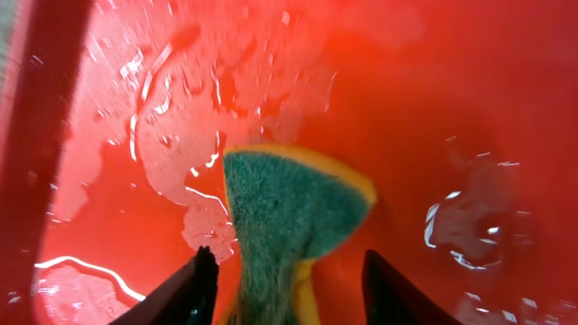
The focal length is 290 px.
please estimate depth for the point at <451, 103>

Roughly 123 mm.

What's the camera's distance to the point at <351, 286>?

Roughly 126 mm.

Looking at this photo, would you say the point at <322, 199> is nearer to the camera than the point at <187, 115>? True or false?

True.

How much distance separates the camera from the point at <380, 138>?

Roughly 122 mm.

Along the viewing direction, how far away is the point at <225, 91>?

Roughly 119 mm.

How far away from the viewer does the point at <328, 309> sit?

Roughly 126 mm.

